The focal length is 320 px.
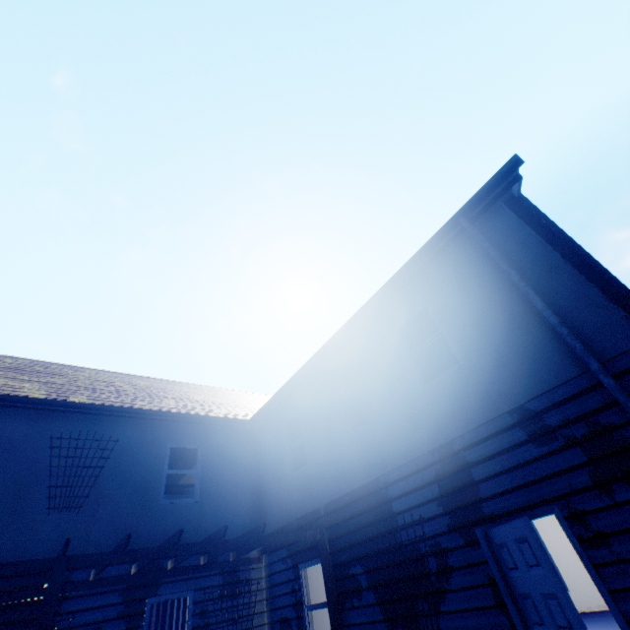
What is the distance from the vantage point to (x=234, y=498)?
9.52m

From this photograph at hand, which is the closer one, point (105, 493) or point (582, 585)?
point (105, 493)

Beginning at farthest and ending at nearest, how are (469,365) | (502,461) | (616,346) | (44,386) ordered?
1. (44,386)
2. (469,365)
3. (502,461)
4. (616,346)

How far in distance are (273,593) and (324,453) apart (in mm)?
3916

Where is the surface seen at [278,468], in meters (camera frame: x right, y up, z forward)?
(-1.11, -4.61, 9.48)

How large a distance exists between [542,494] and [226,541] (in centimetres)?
538

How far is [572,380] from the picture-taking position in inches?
166

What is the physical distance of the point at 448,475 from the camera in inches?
206

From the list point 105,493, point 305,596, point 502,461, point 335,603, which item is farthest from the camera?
point 105,493

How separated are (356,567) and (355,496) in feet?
4.01

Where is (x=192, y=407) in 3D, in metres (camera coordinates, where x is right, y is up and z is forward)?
(-4.31, -3.24, 11.09)

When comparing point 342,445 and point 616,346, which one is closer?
point 616,346

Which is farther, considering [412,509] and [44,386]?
[44,386]

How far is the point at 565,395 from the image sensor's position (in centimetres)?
425

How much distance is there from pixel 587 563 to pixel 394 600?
3.25 meters

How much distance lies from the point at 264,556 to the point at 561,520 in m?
7.91

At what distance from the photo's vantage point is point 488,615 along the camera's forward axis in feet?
14.1

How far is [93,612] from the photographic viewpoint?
6570mm

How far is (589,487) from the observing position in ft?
12.5

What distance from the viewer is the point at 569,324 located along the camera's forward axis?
14.5ft

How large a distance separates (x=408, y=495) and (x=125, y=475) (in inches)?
286

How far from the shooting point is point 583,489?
12.6 feet

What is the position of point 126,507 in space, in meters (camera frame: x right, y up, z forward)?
(-4.76, -4.86, 7.95)
